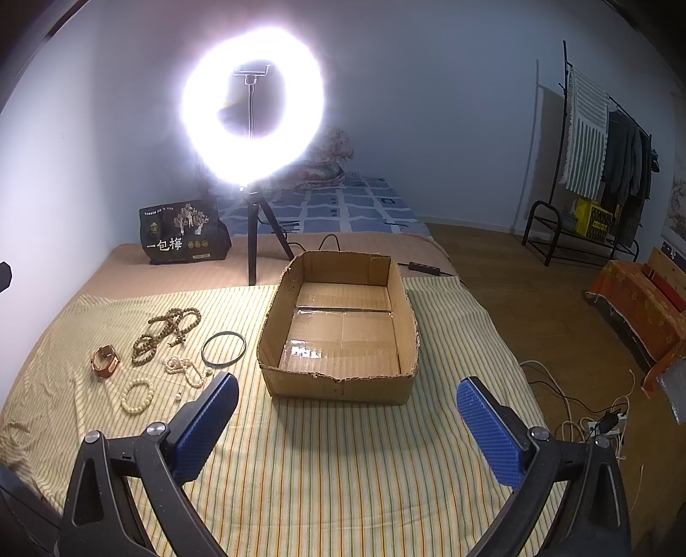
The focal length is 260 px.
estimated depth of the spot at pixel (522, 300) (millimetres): 1086
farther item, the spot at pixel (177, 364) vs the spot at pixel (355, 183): spot at pixel (355, 183)
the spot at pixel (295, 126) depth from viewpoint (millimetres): 346
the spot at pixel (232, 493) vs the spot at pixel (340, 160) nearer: spot at pixel (232, 493)
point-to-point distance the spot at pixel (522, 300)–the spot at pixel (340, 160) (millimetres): 1114
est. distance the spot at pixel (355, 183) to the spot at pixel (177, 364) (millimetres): 1332
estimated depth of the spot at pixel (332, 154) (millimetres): 1090
